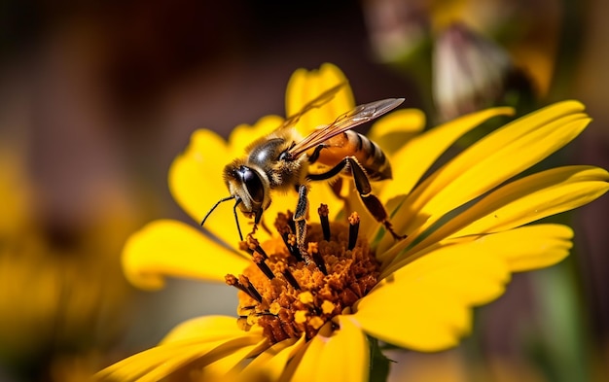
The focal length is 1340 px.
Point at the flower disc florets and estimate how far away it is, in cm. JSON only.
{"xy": [304, 278], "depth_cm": 10.3}
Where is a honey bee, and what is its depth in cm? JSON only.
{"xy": [299, 157], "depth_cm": 10.9}
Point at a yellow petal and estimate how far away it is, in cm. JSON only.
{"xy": [489, 165], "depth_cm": 10.2}
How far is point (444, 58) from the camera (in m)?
0.12
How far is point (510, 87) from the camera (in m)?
0.12
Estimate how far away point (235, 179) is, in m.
0.11
